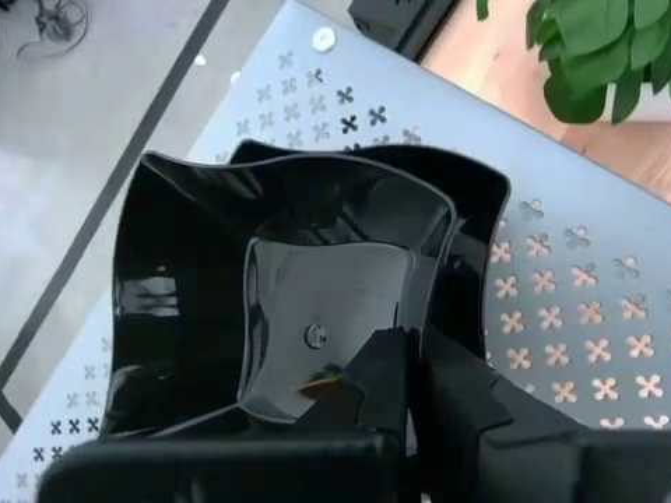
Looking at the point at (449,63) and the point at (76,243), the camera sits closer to the point at (449,63).
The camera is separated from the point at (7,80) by 1.89 metres.
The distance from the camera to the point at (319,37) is 0.18 metres.
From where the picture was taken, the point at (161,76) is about 1.57 metres away.
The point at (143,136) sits 1.57 metres from the camera.
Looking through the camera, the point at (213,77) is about 1.48 metres away.
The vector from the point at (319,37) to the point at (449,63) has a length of 0.17 metres.
